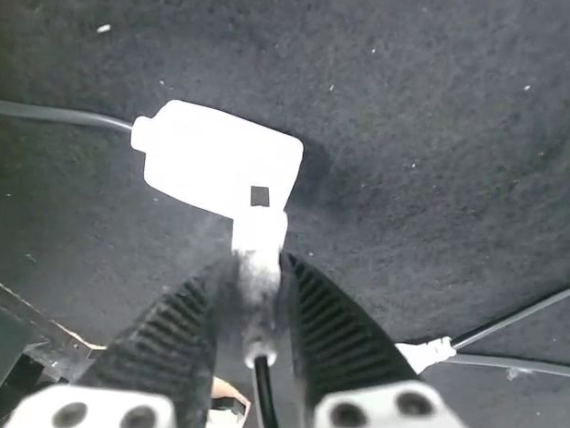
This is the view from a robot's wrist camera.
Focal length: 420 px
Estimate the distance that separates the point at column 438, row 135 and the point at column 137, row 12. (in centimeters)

roughly 10.1 centimeters

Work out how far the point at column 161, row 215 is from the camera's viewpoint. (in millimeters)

roughly 175 millimeters

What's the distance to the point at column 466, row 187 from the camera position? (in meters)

roughly 0.149 meters

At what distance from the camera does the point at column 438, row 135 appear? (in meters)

roughly 0.138 meters

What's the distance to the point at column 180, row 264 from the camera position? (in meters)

roughly 0.192 meters

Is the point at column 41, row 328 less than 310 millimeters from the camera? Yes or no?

yes

